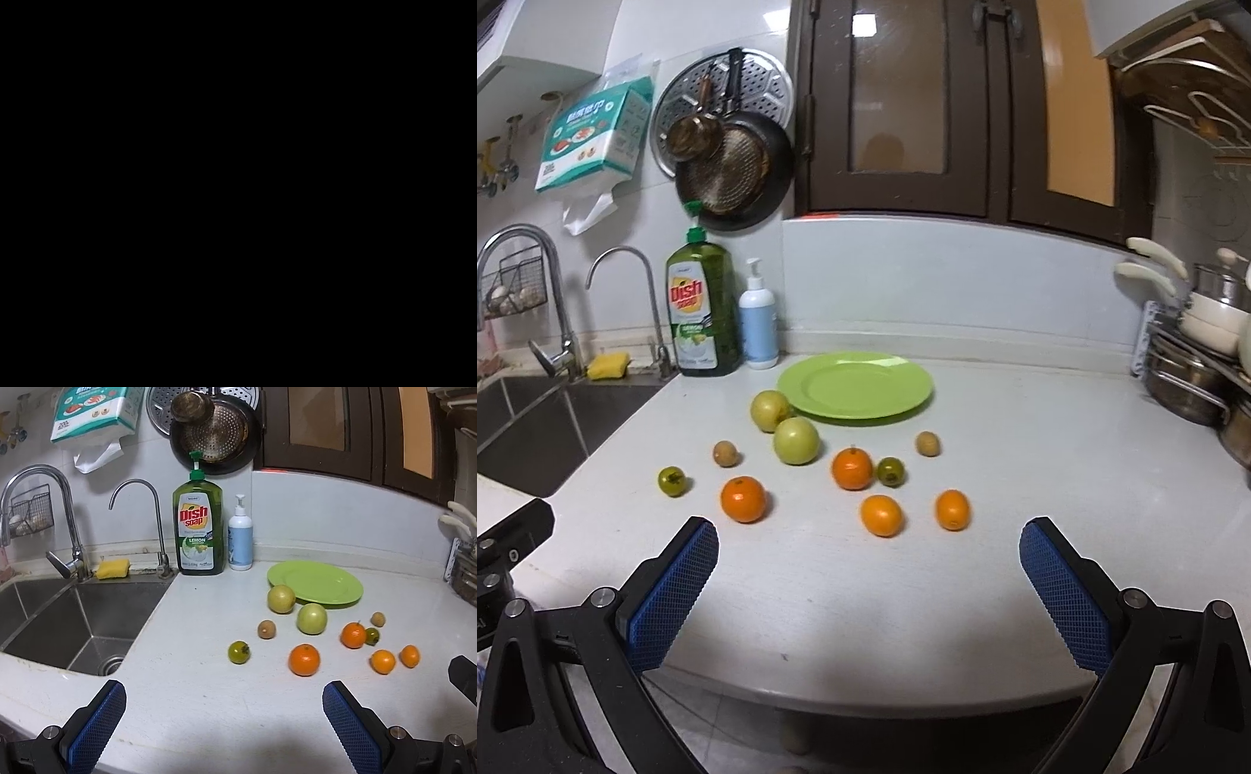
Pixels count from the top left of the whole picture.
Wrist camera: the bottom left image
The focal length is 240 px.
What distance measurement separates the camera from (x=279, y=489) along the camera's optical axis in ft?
1.955

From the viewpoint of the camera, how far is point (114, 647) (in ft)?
2.110

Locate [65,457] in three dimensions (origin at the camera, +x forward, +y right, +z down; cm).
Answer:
(54.2, -53.8, -42.4)

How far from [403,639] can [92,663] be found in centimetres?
78.6

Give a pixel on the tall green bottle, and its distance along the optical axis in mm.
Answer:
[199,526], 515 mm

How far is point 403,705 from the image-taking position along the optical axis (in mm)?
222

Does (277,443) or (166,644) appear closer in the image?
(166,644)

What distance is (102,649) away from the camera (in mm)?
634

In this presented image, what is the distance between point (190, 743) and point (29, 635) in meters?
0.512

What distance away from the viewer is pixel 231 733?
20.7 centimetres

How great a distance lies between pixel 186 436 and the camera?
19.73 inches

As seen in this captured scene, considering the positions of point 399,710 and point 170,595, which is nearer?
point 399,710

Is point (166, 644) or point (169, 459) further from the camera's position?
point (169, 459)

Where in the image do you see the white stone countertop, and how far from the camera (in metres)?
[196,700], 0.245 metres

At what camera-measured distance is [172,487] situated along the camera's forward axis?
0.599 m

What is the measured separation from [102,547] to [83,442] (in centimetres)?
34.9

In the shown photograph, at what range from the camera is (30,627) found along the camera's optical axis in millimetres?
410

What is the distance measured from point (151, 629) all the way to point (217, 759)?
9.65 inches

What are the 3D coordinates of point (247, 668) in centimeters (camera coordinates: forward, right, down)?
(29.6, 1.2, 11.4)
